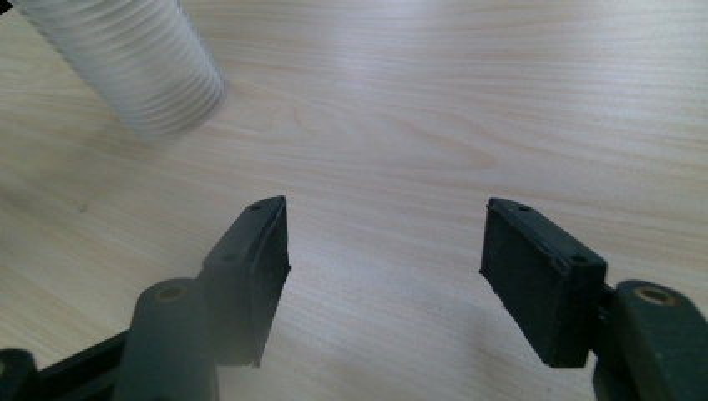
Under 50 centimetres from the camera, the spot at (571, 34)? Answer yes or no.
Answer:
yes
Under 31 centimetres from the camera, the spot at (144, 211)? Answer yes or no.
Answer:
yes
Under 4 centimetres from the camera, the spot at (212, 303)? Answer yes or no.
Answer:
no
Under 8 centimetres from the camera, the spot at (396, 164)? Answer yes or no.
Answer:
no
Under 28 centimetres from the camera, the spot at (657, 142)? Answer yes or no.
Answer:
yes
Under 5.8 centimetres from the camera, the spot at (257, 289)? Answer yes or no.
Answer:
no
